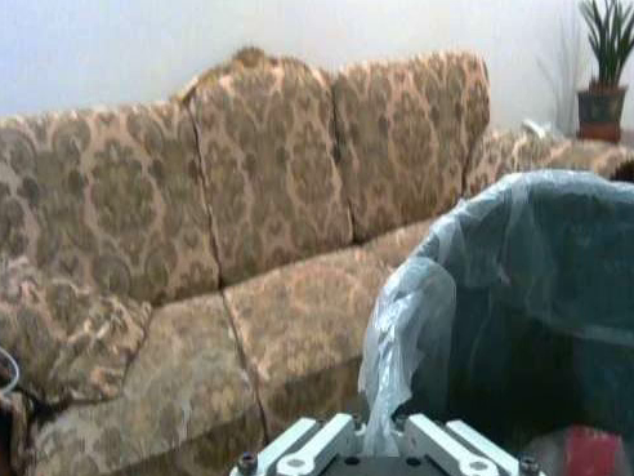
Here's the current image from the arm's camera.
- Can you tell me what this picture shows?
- A robot's gripper is in front of a patterned brown and beige sofa, next to a dark bin lined with a clear plastic bag, with a potted plant in the background.
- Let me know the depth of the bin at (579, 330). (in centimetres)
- It's about 26 cm away.
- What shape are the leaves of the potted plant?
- Long, narrow and pointed
